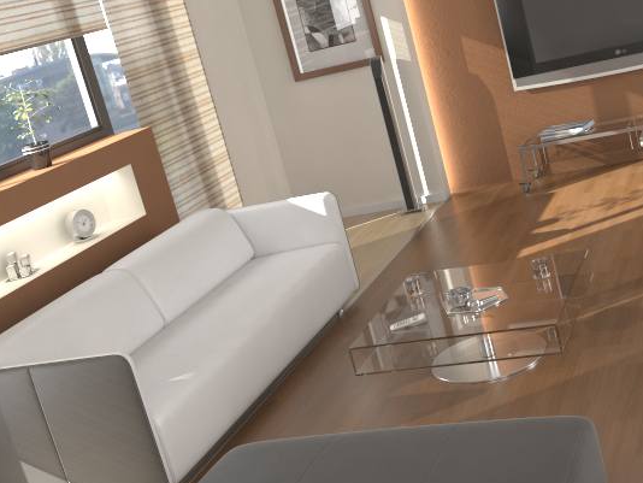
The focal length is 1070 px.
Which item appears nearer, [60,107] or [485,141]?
[60,107]

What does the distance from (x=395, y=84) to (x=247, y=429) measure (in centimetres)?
376

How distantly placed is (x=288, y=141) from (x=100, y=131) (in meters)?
1.99

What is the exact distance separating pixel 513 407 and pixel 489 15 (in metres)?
4.17

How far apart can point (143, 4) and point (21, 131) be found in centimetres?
134

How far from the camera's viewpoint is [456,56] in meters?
7.86

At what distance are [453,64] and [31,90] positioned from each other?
3.38 meters

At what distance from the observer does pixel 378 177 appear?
8.12 meters

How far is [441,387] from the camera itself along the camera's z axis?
4.62 metres

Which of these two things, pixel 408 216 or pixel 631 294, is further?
pixel 408 216

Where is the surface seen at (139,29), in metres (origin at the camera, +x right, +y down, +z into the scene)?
(-1.15, -1.34, 6.78)

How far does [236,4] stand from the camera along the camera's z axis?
26.5ft

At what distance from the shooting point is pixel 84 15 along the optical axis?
20.6ft

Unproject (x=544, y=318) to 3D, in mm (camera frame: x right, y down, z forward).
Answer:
(890, 307, 4220)

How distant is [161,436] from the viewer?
418 cm

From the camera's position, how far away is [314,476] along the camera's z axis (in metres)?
3.33

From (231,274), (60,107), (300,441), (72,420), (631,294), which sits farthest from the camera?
(60,107)

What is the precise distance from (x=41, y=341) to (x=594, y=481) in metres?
2.47

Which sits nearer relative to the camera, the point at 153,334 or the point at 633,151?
the point at 153,334

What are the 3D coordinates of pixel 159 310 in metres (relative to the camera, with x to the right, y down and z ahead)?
(-0.79, 0.34, 5.31)

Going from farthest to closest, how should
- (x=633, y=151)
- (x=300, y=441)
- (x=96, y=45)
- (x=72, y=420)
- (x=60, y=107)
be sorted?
(x=633, y=151), (x=96, y=45), (x=60, y=107), (x=72, y=420), (x=300, y=441)

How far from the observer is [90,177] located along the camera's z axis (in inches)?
236

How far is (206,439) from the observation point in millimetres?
4445
